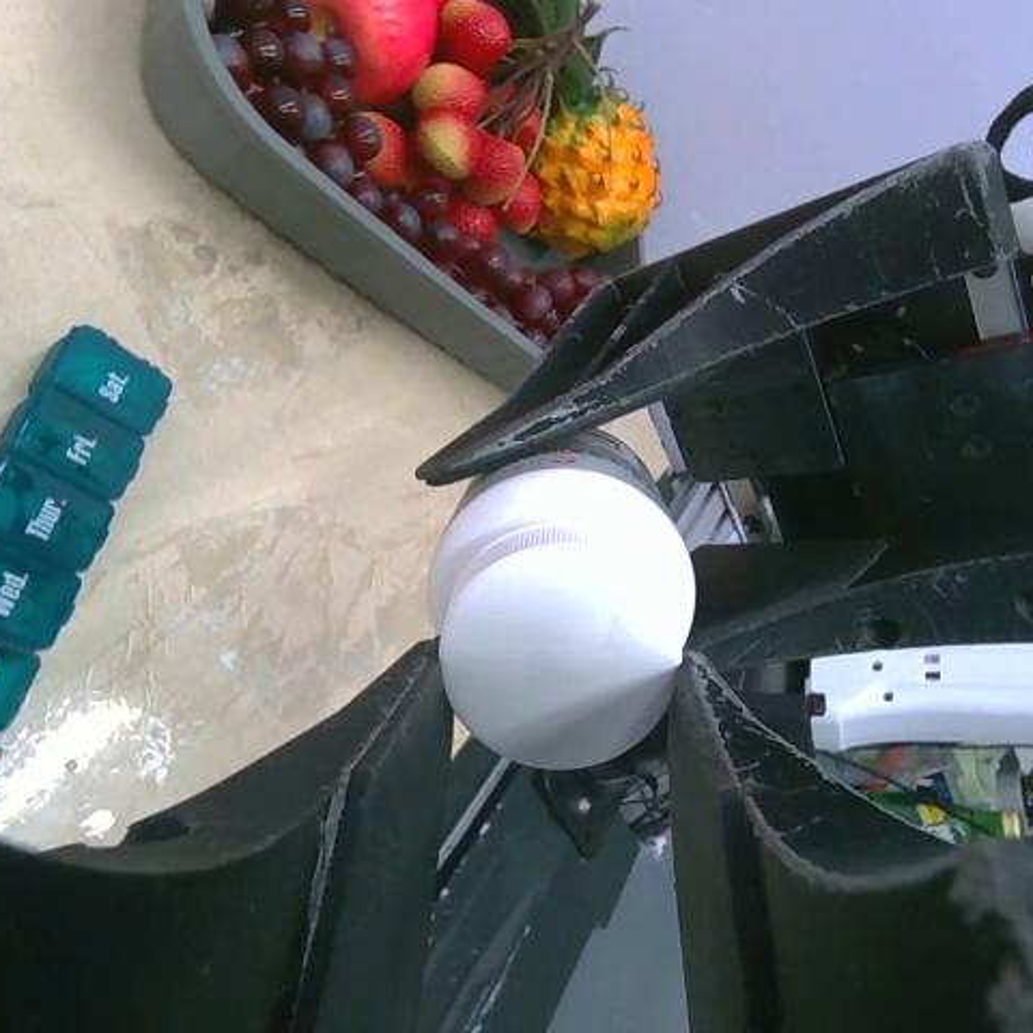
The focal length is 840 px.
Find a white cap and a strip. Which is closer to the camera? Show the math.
White cap: pixel (560, 625), depth: about 12.9 cm
Strip: pixel (33, 517), depth: about 27.4 cm
Compare the depths: 12.9 < 27.4
Closer: white cap
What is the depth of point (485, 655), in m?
0.13
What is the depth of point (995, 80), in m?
0.57
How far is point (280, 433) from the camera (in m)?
0.39
